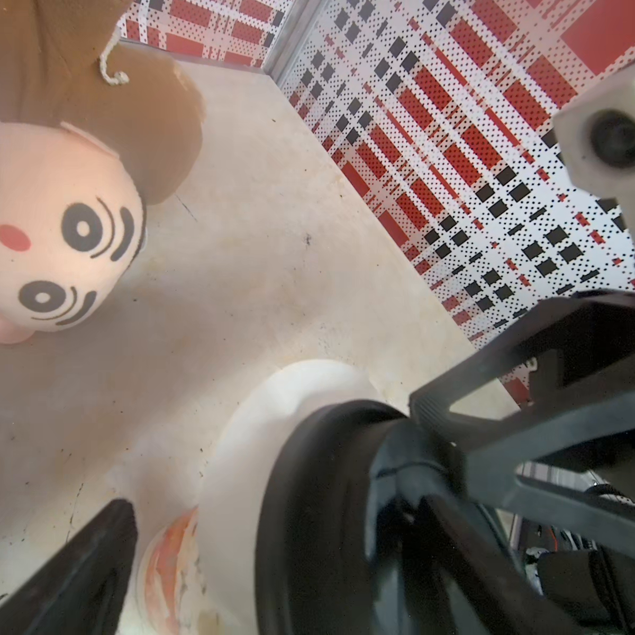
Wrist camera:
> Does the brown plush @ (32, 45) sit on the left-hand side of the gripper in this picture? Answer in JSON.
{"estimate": true}
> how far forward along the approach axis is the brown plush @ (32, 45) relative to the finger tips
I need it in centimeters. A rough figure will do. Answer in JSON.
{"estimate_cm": 20}
